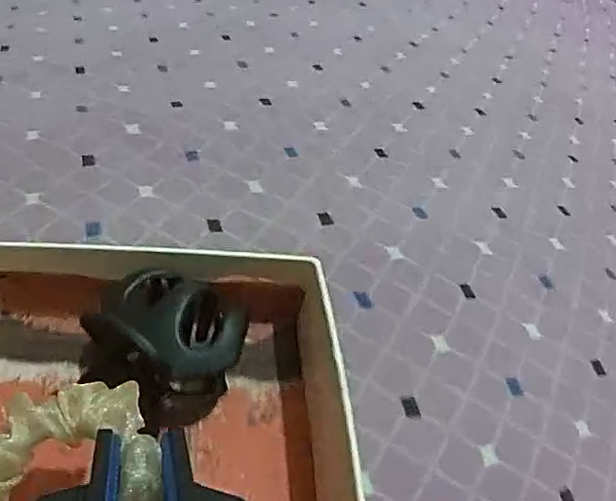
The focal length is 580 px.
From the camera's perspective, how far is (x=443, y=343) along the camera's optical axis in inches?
9.15

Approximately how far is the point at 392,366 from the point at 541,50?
472mm

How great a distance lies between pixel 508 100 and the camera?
0.428 meters

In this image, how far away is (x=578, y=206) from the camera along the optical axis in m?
0.337

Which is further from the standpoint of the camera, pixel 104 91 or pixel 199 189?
pixel 104 91

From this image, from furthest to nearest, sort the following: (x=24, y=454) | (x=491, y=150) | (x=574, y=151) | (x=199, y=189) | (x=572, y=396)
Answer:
(x=574, y=151), (x=491, y=150), (x=199, y=189), (x=572, y=396), (x=24, y=454)

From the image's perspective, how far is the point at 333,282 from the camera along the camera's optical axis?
0.244 meters

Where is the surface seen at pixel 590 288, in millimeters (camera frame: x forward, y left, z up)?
(281, -151, -16)

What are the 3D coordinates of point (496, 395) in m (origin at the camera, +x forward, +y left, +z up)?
(0.219, -0.078, -0.054)

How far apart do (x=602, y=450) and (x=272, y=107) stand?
0.253 meters

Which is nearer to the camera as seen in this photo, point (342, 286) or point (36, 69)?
point (342, 286)

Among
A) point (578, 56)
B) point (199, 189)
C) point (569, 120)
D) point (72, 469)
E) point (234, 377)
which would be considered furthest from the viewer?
point (578, 56)

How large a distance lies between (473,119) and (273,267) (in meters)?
0.248

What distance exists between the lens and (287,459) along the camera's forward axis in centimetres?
17.9

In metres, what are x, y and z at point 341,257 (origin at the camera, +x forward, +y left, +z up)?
(0.257, -0.015, -0.003)

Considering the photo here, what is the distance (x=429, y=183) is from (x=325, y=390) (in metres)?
0.172

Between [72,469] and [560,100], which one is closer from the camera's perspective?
[72,469]

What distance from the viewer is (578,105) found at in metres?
0.464

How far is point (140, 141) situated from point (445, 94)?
0.749 ft

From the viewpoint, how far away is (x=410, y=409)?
20.6 cm

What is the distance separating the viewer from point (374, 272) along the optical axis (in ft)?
0.836

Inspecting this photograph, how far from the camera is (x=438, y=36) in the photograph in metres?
0.503

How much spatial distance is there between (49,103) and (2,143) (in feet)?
0.158
